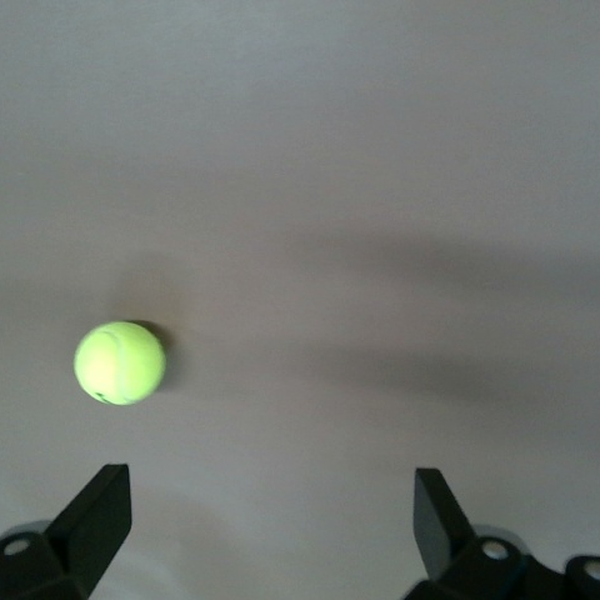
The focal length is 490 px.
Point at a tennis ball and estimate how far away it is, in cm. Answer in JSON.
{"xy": [120, 361], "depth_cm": 36.5}
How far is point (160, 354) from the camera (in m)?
0.398
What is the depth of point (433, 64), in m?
0.325
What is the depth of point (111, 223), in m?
0.382
